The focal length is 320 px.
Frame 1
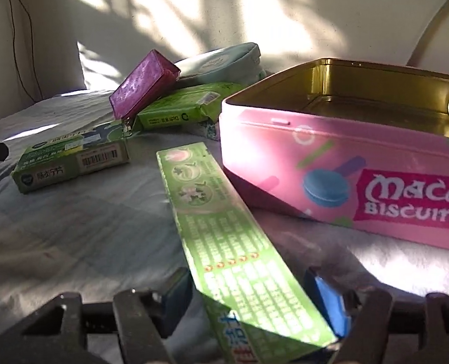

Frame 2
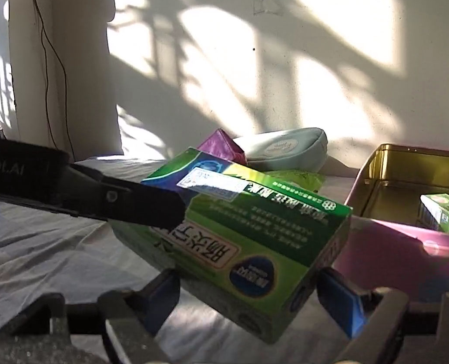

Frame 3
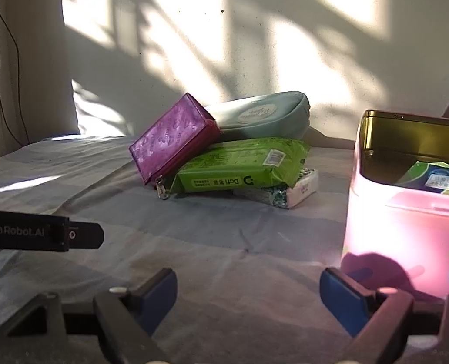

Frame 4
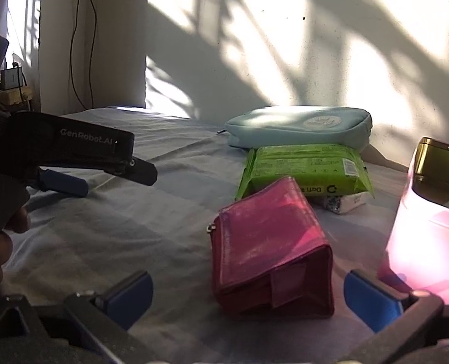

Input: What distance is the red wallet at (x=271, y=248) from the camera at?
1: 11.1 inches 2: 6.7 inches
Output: 2
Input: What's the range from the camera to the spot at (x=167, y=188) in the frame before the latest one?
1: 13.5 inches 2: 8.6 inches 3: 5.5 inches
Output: 1
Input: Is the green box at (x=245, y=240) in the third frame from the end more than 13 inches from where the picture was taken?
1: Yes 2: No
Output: 2
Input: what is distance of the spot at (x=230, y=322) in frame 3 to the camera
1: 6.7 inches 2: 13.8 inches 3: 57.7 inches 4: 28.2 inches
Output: 1
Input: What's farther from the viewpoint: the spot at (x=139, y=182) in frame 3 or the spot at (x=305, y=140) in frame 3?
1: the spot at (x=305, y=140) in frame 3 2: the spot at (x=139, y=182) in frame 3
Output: 1
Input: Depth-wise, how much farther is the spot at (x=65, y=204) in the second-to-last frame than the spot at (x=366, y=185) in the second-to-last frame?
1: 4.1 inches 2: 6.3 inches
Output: 2
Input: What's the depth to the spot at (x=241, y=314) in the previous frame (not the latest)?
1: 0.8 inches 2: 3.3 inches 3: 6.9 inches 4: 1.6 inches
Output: 3
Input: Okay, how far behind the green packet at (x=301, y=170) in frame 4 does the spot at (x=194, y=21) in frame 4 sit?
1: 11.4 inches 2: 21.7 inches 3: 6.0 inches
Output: 1
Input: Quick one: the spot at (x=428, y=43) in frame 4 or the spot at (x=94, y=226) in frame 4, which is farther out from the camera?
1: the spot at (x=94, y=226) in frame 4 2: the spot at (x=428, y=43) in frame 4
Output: 2
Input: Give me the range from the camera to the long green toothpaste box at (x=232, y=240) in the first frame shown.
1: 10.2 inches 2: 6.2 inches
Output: 2
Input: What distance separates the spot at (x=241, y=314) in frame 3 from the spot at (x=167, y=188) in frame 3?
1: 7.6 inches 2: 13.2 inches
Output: 1
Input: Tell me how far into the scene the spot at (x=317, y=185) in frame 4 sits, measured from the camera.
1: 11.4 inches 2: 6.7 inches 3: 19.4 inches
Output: 1
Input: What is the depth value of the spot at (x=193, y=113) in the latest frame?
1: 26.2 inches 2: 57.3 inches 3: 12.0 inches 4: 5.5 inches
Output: 1
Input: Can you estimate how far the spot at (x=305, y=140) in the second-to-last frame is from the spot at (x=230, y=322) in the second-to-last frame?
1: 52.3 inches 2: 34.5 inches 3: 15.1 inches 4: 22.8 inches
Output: 3
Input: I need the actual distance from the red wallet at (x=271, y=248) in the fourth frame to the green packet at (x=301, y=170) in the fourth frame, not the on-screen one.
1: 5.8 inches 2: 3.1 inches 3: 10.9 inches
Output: 1
